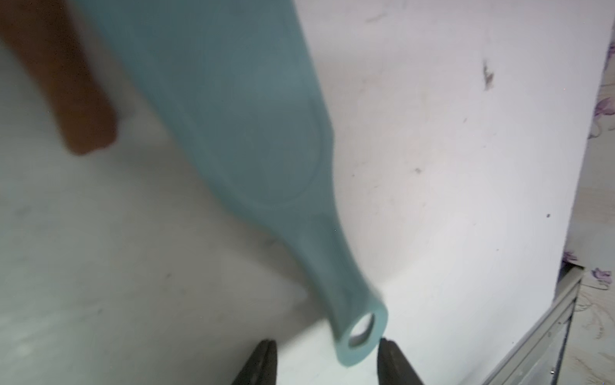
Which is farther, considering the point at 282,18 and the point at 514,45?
the point at 514,45

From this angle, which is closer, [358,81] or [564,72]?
[358,81]

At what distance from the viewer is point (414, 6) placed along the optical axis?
0.096 metres

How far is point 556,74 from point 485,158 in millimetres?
90

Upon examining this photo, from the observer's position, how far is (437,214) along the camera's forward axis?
132mm

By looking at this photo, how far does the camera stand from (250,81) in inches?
2.87

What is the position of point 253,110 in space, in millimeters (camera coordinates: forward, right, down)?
(75, -15, -21)

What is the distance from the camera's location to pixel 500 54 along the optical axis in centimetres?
13.1

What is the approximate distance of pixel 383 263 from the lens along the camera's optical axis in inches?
4.66

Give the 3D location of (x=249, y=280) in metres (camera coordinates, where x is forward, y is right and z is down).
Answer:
(0.086, -0.019, 0.027)

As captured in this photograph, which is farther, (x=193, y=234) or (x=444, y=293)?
(x=444, y=293)

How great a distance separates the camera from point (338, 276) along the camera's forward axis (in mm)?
105

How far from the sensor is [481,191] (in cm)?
15.0

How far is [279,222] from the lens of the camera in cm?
8.6

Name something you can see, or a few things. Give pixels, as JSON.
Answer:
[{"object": "blue brush", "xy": [238, 97]}]

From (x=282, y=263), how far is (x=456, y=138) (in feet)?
0.332

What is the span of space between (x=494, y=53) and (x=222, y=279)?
15.7cm

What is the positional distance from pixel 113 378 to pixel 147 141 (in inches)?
2.39
